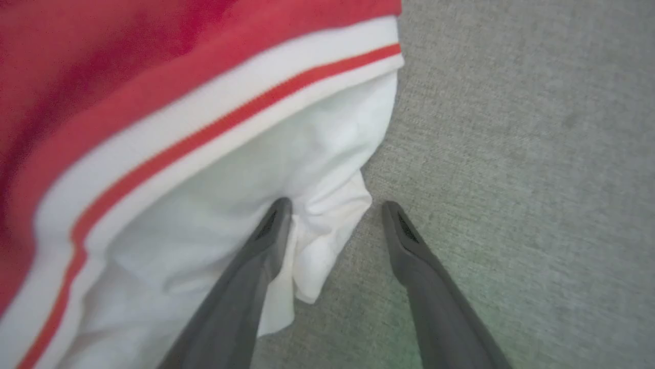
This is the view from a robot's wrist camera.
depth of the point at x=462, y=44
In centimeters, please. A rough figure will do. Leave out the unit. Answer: 10
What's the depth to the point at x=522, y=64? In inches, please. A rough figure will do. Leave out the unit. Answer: 4
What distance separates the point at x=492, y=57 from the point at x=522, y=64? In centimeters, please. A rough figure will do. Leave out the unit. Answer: 1
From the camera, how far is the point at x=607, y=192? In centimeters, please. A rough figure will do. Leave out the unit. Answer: 8
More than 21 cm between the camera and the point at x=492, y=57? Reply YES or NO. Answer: NO.
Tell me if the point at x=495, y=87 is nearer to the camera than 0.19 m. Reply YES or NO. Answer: YES.
